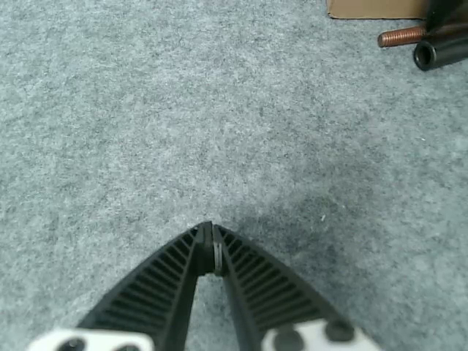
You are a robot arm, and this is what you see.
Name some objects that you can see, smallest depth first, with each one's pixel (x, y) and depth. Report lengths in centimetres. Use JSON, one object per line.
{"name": "black metal tube", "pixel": [433, 53], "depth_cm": 20.2}
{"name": "copper threaded rod", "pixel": [414, 34], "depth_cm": 21.9}

